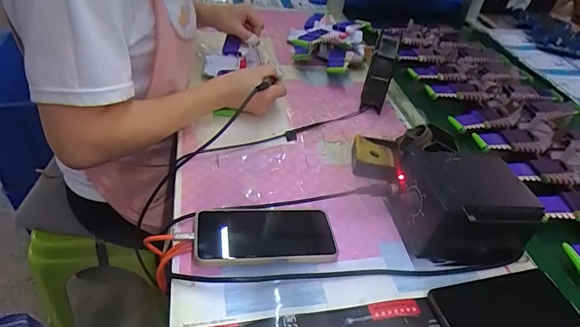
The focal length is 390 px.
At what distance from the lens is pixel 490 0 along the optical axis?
1.199m

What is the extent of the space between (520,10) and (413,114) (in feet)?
2.638

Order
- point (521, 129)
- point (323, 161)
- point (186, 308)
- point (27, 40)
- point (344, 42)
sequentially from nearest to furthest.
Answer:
1. point (186, 308)
2. point (27, 40)
3. point (323, 161)
4. point (521, 129)
5. point (344, 42)

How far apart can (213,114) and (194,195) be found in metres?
0.167

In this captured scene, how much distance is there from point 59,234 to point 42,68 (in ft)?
1.512

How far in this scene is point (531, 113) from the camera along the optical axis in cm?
71.8

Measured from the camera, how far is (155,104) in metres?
0.558

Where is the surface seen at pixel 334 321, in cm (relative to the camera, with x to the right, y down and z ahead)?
(4.6, 16.4, 40.2)

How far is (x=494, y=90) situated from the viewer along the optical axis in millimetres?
773

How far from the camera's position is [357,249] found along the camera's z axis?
471 mm

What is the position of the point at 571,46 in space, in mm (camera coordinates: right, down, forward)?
(736, -306, 1012)

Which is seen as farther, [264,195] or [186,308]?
[264,195]

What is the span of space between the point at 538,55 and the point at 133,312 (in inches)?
53.69

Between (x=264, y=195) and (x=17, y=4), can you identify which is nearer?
(x=17, y=4)

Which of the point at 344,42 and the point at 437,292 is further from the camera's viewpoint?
the point at 344,42

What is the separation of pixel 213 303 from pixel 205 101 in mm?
313

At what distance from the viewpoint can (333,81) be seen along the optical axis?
774 mm

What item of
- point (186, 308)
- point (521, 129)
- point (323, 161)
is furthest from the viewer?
point (521, 129)

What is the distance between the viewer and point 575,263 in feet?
1.536

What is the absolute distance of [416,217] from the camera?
0.464 metres

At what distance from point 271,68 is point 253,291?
0.361 metres

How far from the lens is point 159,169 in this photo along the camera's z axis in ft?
2.258

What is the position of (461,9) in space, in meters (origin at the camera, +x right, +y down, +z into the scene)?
(0.504, -0.454, 1.138)
